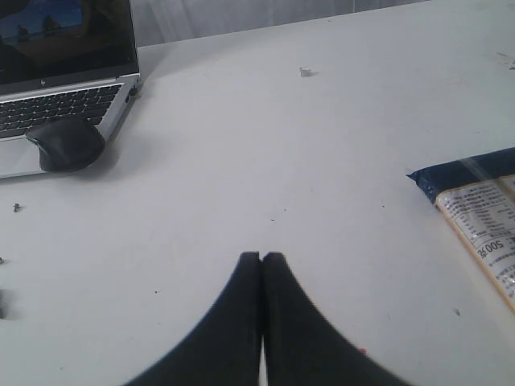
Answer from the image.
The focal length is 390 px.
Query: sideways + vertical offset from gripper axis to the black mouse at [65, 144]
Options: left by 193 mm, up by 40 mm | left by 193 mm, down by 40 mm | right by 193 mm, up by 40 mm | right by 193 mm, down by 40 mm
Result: left by 193 mm, down by 40 mm
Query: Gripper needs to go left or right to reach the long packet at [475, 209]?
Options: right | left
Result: right
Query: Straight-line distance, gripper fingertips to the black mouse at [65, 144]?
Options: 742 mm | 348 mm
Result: 348 mm
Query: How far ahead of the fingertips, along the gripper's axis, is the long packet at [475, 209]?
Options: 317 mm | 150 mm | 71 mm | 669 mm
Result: 150 mm
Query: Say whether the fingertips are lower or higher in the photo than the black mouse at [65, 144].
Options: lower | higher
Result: lower
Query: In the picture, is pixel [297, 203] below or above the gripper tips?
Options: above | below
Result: above
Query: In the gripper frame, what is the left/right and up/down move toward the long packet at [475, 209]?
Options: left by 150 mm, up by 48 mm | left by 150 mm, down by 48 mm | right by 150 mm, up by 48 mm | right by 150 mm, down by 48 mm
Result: right by 150 mm, down by 48 mm
